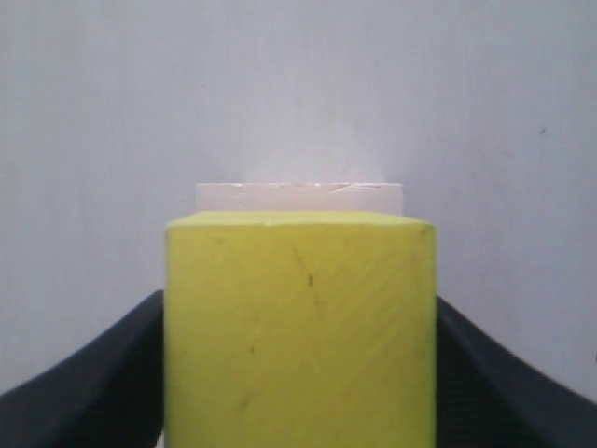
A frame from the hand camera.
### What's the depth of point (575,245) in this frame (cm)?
23.7 centimetres

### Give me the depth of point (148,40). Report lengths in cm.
26.1 centimetres

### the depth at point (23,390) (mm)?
72 millimetres

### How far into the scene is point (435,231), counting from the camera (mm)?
239 millimetres

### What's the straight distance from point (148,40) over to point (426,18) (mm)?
152 millimetres

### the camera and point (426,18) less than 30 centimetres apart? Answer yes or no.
Yes

